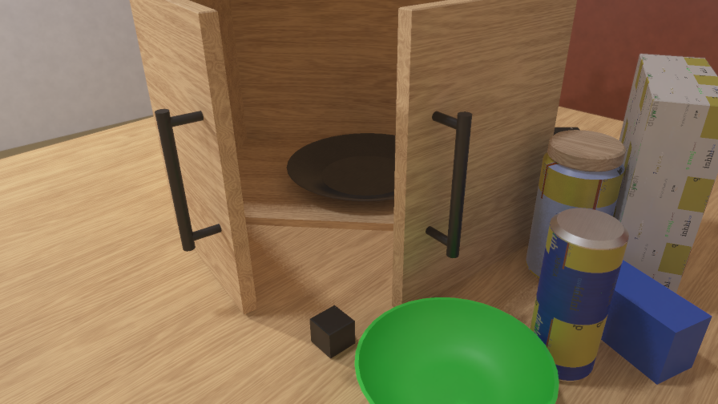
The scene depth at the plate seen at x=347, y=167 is 0.752 m.
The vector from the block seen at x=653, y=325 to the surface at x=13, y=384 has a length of 0.511 m.
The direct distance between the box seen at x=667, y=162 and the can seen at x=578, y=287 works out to 0.145 m.
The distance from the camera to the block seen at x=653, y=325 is 0.417 m.
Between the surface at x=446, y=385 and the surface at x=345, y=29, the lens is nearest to the surface at x=446, y=385.
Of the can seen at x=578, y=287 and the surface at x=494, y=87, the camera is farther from the surface at x=494, y=87.
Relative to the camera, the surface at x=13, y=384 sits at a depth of 0.436 m.
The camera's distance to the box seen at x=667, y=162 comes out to 0.440 m.
